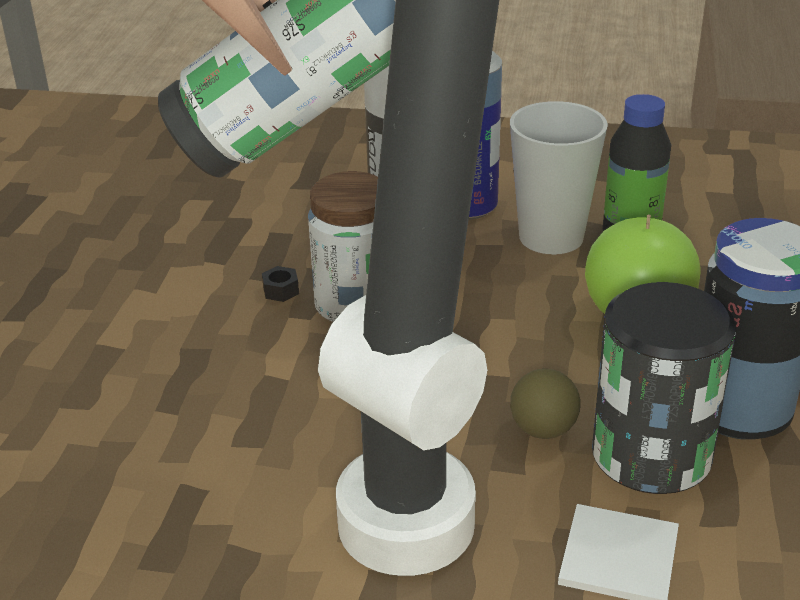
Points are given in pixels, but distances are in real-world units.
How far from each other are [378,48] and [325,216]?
207mm

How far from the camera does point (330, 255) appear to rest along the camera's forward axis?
2.700 feet

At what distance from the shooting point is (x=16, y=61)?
283.6cm

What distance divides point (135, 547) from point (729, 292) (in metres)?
0.378

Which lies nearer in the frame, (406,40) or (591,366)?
(406,40)

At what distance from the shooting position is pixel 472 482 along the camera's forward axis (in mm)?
681

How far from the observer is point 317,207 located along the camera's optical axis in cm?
81.1

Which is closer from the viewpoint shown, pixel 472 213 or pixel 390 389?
pixel 390 389

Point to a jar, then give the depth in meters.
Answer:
(341, 239), 0.812 meters

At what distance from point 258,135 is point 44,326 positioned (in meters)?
0.314

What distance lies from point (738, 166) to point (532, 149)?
260 mm

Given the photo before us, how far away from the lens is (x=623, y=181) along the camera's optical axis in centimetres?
91.5

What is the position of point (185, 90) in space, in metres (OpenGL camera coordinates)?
(-0.115, 0.112, -0.635)

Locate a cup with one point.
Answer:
[555, 172]

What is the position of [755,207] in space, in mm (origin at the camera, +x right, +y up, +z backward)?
(296, 77, -986)

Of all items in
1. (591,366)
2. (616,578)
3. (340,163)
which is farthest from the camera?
(340,163)

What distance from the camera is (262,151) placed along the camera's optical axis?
0.656 m

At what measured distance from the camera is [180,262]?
3.070ft

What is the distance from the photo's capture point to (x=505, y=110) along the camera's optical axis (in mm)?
3124
